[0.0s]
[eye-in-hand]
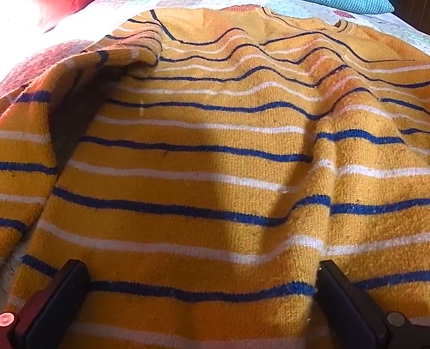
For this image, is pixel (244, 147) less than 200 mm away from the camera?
yes
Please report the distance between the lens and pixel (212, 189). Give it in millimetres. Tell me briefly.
The scene depth at pixel (212, 189) is 121 mm.
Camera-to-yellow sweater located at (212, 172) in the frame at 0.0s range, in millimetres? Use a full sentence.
The camera sees the yellow sweater located at (212, 172) in the frame at 0.0s at a depth of 127 mm.
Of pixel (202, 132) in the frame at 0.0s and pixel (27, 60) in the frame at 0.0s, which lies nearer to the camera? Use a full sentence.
Between pixel (202, 132) in the frame at 0.0s and pixel (27, 60) in the frame at 0.0s, the lens is nearest to pixel (202, 132) in the frame at 0.0s.
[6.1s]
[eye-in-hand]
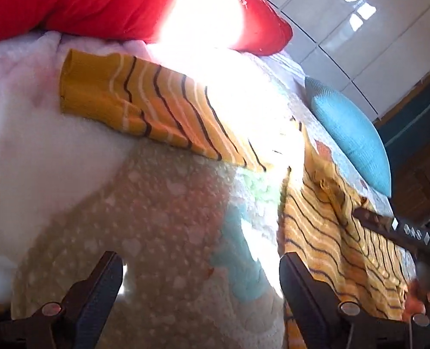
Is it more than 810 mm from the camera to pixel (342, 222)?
no
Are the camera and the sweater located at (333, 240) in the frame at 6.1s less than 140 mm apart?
no
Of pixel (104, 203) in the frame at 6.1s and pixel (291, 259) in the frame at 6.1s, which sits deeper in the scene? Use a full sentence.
Seen from the camera, of pixel (104, 203) in the frame at 6.1s and pixel (291, 259) in the frame at 6.1s the further one is pixel (104, 203) in the frame at 6.1s.
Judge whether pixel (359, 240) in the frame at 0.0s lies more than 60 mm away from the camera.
yes
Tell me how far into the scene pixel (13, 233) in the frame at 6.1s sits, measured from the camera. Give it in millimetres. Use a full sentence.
The distance from the camera to pixel (13, 233) in the frame at 6.1s is 112 mm.
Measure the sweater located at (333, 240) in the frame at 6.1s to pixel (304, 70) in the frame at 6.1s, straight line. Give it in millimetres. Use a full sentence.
The sweater located at (333, 240) in the frame at 6.1s and pixel (304, 70) in the frame at 6.1s sit about 2084 mm from each other.
